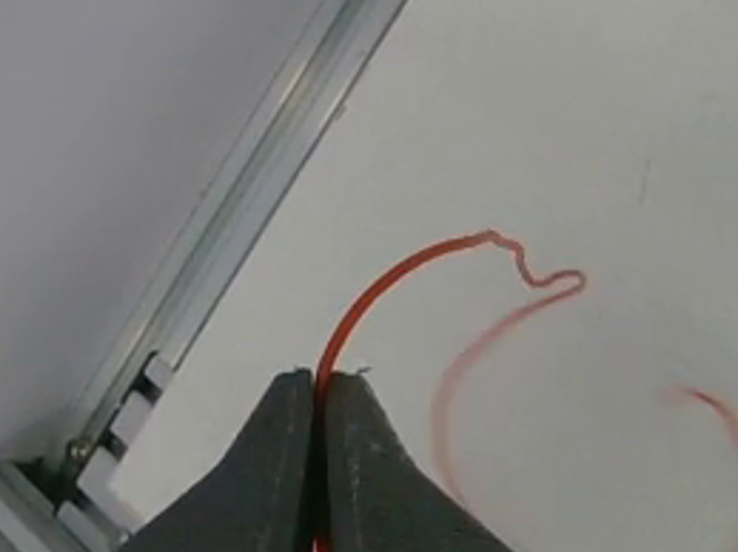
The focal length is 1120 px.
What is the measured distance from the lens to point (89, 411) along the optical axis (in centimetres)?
49.7

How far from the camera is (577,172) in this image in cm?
39.2

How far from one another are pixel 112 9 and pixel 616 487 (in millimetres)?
242

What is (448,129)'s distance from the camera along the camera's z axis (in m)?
0.414

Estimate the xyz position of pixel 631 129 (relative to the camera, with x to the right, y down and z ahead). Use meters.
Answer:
(0.090, -0.050, 0.386)

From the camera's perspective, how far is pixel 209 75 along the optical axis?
1.500ft

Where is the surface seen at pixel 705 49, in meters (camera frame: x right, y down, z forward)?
(0.113, -0.076, 0.378)

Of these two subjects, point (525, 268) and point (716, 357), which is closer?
point (716, 357)

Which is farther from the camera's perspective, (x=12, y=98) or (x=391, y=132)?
(x=391, y=132)

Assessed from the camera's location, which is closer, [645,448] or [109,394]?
[645,448]

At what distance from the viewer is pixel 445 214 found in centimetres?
41.1

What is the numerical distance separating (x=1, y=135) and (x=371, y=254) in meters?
0.141

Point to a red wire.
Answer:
(388, 274)

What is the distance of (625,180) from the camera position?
1.264 feet

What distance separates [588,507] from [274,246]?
0.508 ft

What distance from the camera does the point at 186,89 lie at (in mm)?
452

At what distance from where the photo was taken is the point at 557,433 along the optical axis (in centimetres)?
38.6

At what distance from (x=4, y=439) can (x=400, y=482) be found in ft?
1.394
